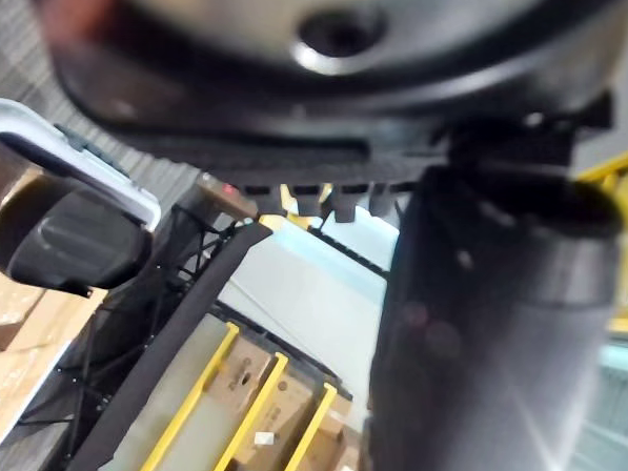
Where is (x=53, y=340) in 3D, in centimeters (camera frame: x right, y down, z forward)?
(-47.6, 19.2, 57.1)

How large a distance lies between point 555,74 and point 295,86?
0.035 metres

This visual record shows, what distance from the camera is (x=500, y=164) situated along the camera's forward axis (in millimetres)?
46

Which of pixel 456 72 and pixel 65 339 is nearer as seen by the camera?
pixel 456 72

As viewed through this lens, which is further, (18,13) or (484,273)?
(18,13)

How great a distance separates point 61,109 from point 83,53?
1.268 m

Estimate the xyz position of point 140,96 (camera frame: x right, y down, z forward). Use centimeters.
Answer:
(-2.4, -1.9, 4.5)

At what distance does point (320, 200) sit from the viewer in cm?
10.5

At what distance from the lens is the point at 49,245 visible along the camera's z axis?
1.396 feet

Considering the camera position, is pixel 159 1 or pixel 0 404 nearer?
pixel 159 1

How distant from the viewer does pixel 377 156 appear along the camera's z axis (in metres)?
0.055

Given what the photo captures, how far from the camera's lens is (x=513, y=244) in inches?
1.67

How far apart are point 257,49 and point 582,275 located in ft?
0.166

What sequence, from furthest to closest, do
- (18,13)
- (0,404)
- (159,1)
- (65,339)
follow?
(18,13) > (65,339) > (0,404) > (159,1)

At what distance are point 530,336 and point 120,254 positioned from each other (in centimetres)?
64.6

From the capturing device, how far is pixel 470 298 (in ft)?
0.151

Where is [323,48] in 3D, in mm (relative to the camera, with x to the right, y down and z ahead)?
(1, -23, 41)

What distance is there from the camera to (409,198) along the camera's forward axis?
5.8cm

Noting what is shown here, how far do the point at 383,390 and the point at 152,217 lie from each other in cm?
66.5

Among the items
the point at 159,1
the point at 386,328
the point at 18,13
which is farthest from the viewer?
the point at 18,13

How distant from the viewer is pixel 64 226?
0.430 meters

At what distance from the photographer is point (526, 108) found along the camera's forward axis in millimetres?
45

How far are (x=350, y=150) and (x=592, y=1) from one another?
34 mm
